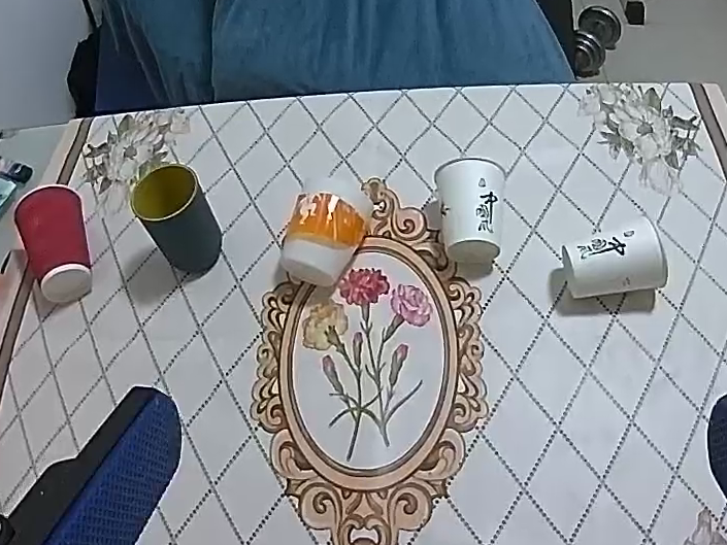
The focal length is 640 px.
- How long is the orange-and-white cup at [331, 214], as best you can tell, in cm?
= 10.2
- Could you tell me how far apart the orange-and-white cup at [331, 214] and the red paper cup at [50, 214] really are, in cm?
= 32.1
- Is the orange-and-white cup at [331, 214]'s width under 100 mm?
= Yes.
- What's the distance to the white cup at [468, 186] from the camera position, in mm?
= 608
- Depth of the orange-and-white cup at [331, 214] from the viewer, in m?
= 0.583
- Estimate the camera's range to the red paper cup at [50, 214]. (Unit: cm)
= 59.4
